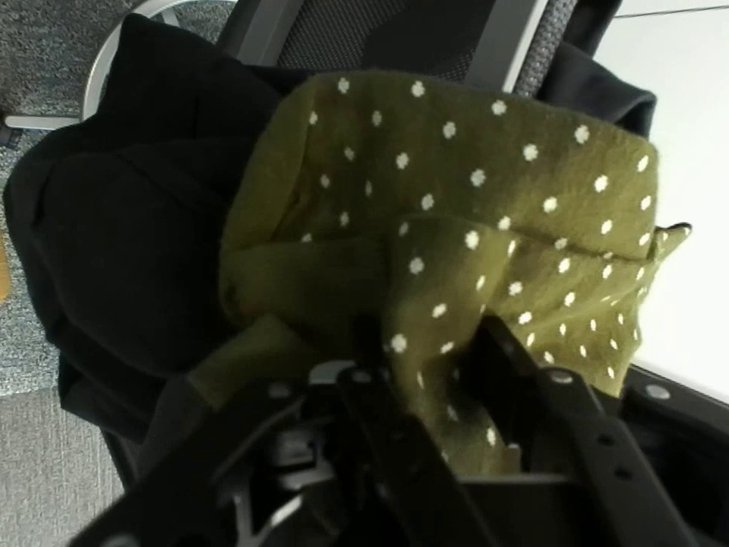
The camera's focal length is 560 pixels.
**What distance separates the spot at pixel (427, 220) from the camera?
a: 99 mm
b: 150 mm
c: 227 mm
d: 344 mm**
b: 150 mm

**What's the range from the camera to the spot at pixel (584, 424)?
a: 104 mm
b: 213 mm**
a: 104 mm

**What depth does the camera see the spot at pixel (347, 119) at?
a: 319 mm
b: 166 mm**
b: 166 mm

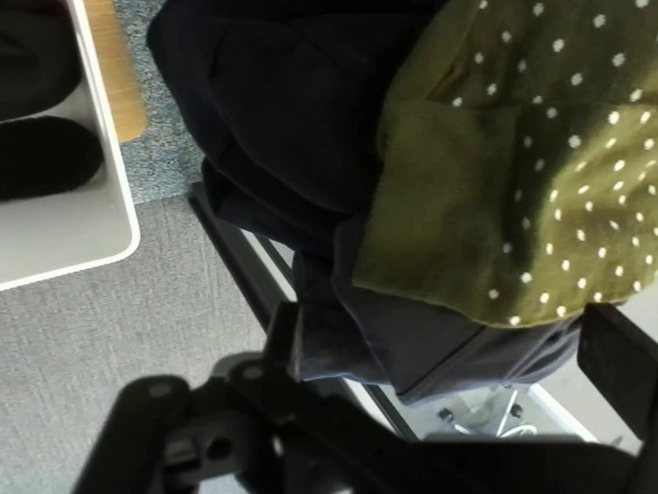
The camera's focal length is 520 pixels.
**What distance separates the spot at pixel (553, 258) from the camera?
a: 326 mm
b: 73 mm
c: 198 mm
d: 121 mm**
c: 198 mm

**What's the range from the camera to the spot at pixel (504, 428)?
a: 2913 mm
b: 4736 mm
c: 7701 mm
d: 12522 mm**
a: 2913 mm

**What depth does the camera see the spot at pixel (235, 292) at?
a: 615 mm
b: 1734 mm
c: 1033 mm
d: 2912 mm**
b: 1734 mm

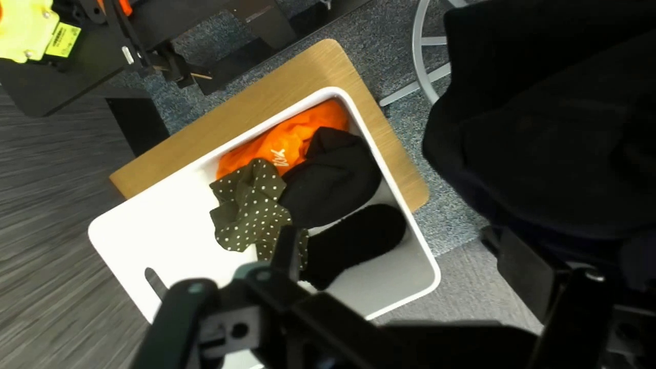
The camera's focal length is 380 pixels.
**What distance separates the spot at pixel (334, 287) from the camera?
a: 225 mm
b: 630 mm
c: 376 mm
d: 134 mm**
b: 630 mm

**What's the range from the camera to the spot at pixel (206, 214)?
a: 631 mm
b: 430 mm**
a: 631 mm

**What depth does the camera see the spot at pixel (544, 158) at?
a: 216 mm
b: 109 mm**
a: 216 mm

